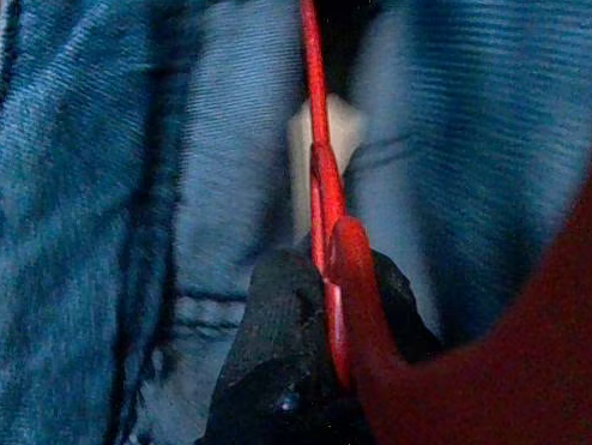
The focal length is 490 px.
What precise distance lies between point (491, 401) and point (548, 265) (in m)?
0.020

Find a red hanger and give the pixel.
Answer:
(321, 180)

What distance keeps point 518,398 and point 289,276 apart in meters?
0.037

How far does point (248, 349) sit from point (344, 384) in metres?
0.014

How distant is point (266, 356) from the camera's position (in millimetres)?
65

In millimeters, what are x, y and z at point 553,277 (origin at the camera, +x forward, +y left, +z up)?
(63, -34, -7)

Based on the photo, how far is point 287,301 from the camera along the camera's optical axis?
0.237 ft

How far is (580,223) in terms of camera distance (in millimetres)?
61

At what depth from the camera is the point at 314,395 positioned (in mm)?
66

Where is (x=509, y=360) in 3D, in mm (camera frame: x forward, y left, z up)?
(61, -27, -17)

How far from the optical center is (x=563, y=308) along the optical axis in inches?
2.36

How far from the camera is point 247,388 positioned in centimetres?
6.3

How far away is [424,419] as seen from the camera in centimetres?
6.2

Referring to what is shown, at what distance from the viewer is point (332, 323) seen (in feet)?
0.224
